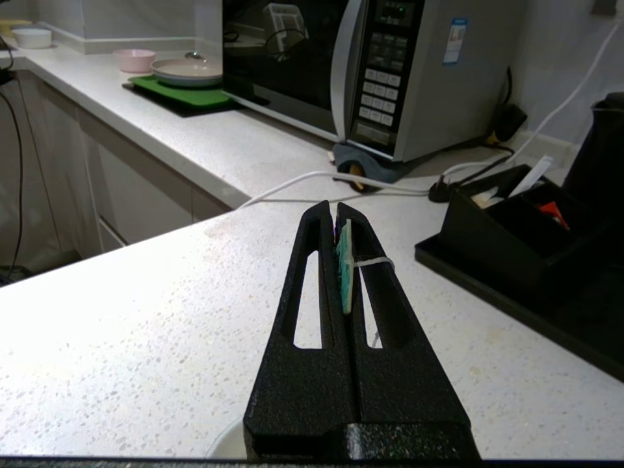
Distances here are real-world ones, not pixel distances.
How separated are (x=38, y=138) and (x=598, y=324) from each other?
1.607 meters

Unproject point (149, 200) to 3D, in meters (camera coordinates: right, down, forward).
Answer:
(-0.368, -0.075, 0.947)

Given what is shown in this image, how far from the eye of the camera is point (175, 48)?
1.533 metres

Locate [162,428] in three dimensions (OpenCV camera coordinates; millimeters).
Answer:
(-106, 138, 292)

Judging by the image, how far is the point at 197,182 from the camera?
0.716m

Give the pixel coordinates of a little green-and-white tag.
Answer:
[345,273]

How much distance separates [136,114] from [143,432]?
29.84 inches

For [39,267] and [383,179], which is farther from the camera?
[39,267]

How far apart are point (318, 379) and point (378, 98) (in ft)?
2.112

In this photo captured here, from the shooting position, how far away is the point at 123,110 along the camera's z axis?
2.938 feet

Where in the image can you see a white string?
(374, 262)

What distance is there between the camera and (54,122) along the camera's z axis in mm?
1310

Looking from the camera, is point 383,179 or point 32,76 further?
point 32,76

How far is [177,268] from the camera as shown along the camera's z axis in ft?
1.465

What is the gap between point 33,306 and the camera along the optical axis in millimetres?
376

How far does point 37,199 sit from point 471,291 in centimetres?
157.5

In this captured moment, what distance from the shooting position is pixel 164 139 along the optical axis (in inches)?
30.55

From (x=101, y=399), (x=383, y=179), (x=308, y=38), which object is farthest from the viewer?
(x=308, y=38)

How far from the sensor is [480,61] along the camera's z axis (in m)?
0.747
